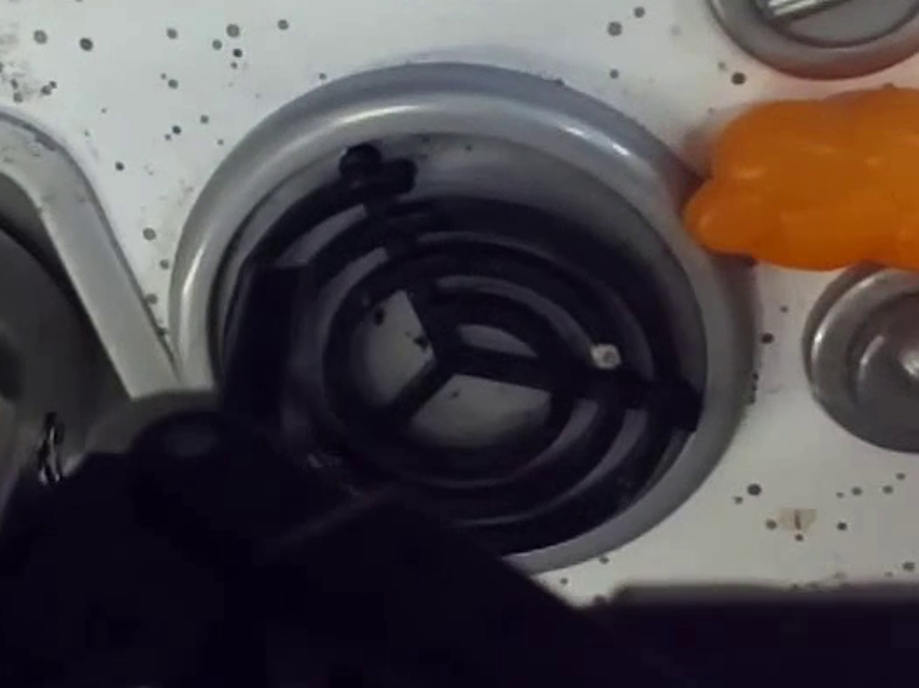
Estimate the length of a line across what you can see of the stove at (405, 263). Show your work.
True size ~ 13.1 cm
Edges: (216, 176), (737, 415)
Size in the image = sqrt((737 - 216)**2 + (415 - 176)**2) = 573 px
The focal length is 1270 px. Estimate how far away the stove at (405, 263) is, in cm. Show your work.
Distance = focal length * true size / size in the image = 1270 * 13.1 / 573 = 29.0 cm
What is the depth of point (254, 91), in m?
0.29
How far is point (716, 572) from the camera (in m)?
0.33
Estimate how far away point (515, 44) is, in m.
0.27
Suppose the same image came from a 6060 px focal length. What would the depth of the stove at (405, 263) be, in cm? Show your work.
Distance = focal length * true size / size in the image = 6060 * 13.1 / 573 = 138.5 cm
